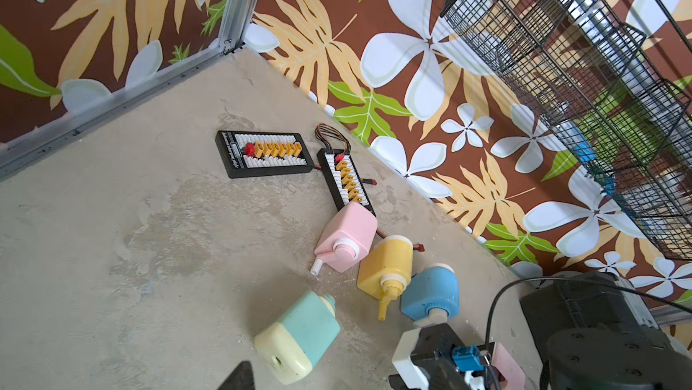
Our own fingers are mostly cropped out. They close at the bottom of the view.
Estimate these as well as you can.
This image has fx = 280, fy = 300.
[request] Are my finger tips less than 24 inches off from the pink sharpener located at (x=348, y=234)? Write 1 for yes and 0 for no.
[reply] 1
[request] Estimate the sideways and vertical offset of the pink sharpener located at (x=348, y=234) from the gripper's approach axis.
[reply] 0.1 inches right; 3.8 inches down
